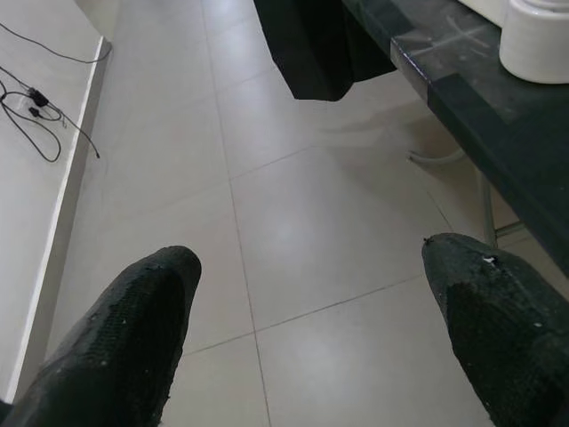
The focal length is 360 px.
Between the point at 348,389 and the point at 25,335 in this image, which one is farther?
the point at 25,335

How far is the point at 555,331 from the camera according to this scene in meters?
0.06

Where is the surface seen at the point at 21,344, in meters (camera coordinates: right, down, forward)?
(-0.783, 0.379, 1.032)

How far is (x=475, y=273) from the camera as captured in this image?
75 mm

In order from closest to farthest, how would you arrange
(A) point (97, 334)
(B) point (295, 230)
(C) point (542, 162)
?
(A) point (97, 334), (C) point (542, 162), (B) point (295, 230)

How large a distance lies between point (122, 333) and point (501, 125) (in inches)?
7.10

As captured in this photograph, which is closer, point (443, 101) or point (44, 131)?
point (443, 101)

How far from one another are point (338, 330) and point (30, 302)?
37.66 inches

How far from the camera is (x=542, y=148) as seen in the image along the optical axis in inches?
6.20

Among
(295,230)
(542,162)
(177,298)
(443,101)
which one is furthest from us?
(295,230)

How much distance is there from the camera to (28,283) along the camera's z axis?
3.683 ft

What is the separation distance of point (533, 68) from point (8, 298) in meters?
1.32

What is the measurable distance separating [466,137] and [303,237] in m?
0.83

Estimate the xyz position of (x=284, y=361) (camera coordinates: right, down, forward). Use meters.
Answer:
(-0.016, 0.354, 0.861)

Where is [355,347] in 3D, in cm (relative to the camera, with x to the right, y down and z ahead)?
(14.6, 30.8, 83.1)

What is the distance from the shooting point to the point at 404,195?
3.173 feet

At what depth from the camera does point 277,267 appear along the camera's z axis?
0.99 meters

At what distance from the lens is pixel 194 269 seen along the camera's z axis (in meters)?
0.10

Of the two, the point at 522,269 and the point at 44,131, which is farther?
the point at 44,131

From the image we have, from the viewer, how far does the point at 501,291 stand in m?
0.07

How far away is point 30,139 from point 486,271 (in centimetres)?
162.2

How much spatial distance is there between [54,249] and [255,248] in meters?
0.75

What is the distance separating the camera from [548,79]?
0.560 feet
